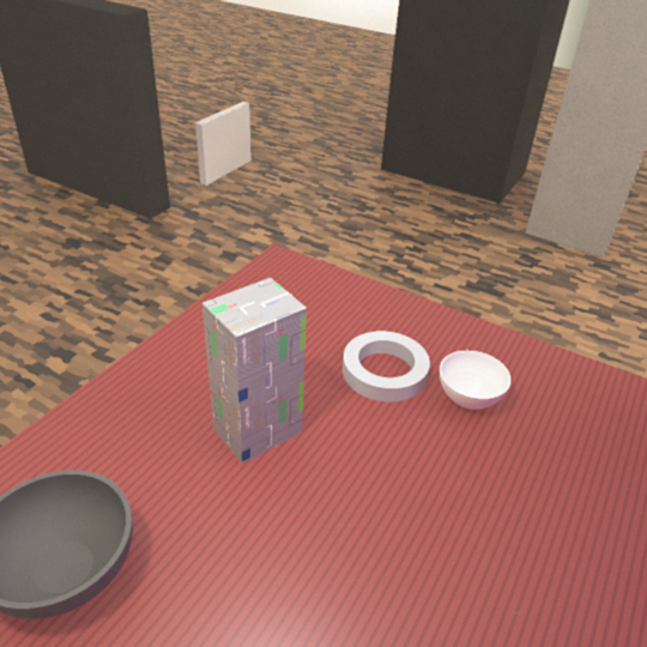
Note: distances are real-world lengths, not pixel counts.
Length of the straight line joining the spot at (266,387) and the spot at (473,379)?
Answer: 0.304 metres.
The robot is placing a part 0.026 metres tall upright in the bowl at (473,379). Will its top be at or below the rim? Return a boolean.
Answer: True
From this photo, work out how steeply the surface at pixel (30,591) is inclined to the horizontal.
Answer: 30°.
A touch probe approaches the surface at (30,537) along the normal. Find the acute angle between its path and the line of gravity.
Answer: 37°.
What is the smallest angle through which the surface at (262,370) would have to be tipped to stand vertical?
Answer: 0°.
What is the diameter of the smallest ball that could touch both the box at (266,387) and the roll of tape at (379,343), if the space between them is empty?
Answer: 0.098 metres.
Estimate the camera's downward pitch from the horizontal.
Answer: 38°.
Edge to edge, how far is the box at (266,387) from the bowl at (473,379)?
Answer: 0.180 metres.
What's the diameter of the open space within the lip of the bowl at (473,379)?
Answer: 0.086 metres.
